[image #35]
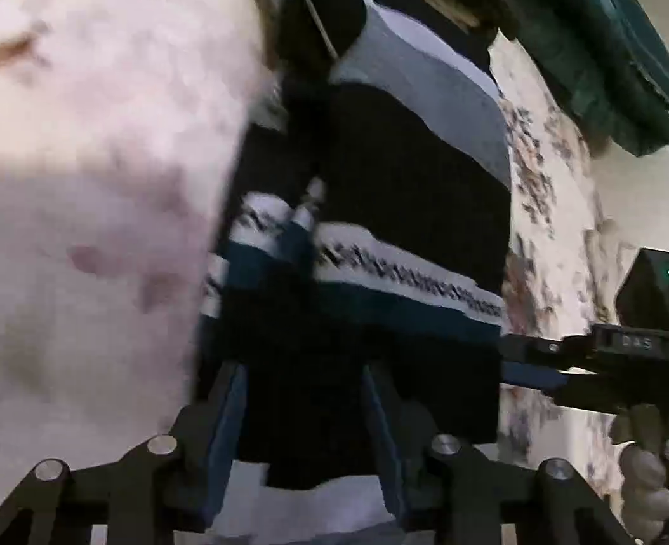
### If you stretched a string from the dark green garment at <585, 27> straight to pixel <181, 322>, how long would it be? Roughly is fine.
That's roughly 89 centimeters.

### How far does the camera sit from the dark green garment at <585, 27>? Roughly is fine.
Maybe 55 centimeters.

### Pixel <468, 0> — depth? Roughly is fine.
31 centimeters.

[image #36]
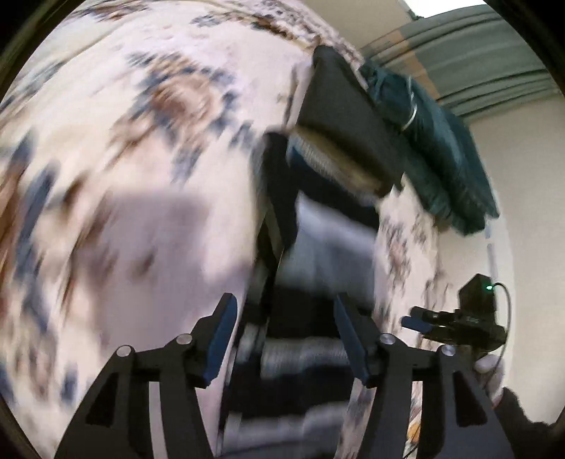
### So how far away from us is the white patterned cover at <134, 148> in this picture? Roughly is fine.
It's 15 centimeters away.

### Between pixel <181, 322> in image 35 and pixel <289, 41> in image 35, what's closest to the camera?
pixel <181, 322> in image 35

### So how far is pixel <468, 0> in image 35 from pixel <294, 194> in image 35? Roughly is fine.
Just about 33 centimeters.

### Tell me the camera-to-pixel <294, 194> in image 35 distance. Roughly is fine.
Estimated at 15 centimeters.

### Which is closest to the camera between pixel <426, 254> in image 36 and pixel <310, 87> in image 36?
Pixel <310, 87> in image 36, by the look of it.

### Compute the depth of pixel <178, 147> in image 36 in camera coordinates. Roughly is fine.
Close to 19 centimeters.

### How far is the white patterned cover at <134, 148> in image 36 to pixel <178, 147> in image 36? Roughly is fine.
Best guess: 5 centimeters.

